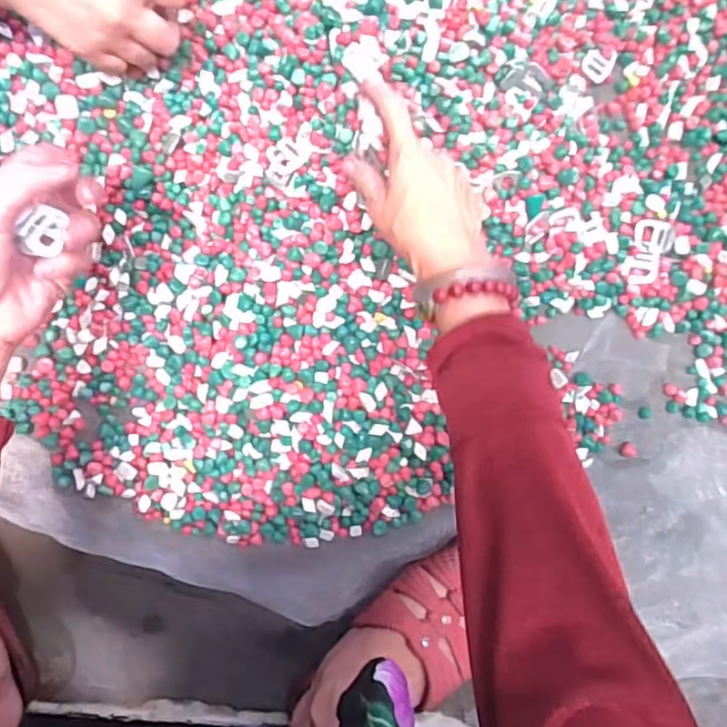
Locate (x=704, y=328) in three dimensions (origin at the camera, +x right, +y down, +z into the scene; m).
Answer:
(0.286, -0.030, 0.544)

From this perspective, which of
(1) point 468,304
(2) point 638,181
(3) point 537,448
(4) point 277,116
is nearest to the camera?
(3) point 537,448

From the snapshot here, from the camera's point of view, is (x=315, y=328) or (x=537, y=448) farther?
(x=315, y=328)

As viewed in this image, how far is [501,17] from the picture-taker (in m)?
0.457

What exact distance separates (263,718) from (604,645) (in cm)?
36.8

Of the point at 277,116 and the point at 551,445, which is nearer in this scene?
the point at 551,445

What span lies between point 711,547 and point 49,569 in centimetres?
54.2

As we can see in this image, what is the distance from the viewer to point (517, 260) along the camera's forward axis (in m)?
0.517

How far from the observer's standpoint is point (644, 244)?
20.79 inches

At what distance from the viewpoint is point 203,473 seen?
506 mm

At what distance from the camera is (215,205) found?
479 millimetres

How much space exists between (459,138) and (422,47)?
0.068m

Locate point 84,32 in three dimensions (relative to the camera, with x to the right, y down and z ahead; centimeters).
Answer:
(-18.2, -21.6, 40.0)

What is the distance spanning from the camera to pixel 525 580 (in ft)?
0.968

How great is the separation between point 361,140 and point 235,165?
0.324ft

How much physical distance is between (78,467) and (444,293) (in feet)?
1.080

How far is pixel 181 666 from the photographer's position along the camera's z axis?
0.521m

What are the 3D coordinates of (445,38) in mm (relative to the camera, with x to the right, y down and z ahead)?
(57, -228, 442)

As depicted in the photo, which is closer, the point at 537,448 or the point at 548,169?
the point at 537,448

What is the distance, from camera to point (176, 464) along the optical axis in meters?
0.504

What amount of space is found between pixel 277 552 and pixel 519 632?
10.64 inches

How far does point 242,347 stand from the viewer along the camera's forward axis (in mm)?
494

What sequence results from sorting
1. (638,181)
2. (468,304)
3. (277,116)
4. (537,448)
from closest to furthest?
(537,448) → (468,304) → (277,116) → (638,181)
